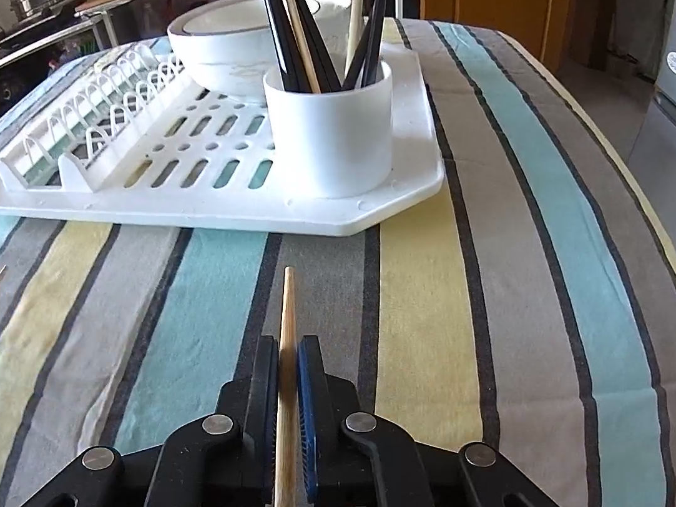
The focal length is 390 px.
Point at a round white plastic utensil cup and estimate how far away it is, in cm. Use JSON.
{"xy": [336, 138], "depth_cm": 17.8}
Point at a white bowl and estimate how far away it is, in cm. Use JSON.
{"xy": [225, 45], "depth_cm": 23.5}
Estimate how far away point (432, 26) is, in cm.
44.0
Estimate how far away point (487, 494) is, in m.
0.053
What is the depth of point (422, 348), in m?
0.154
